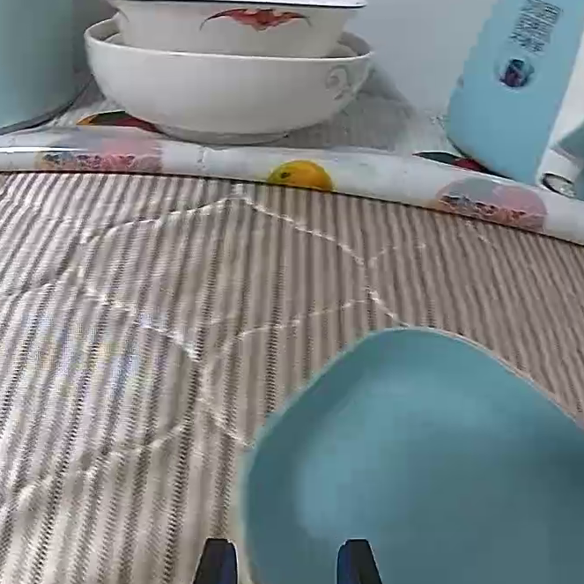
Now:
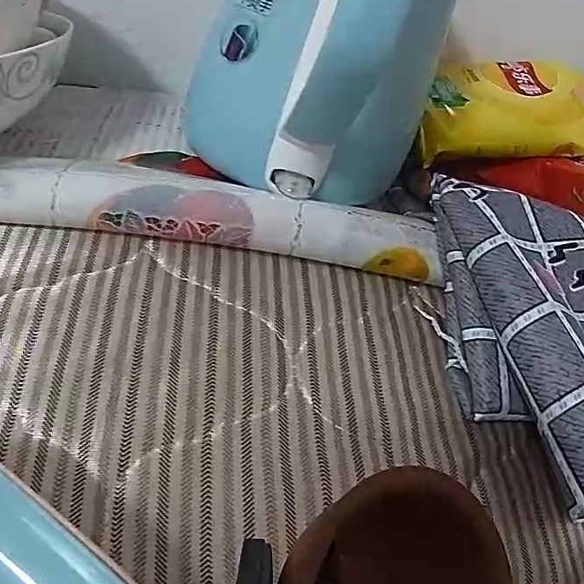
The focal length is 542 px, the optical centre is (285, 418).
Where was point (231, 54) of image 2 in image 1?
[509, 81]
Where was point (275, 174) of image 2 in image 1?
[546, 177]
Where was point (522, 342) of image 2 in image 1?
out of view
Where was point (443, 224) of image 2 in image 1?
out of view
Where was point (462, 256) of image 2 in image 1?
out of view
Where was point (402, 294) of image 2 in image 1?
out of view
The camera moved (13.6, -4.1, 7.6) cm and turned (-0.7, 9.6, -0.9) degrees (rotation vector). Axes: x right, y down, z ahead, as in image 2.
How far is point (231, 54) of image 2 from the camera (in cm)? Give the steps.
Same point in image 1: (509, 81)
Lens distortion: too large to triangulate
Estimated depth ≈ 24.5 cm
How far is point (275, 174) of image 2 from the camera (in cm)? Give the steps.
Same point in image 1: (546, 177)
Lens distortion: too large to triangulate
Estimated depth ≈ 27.1 cm
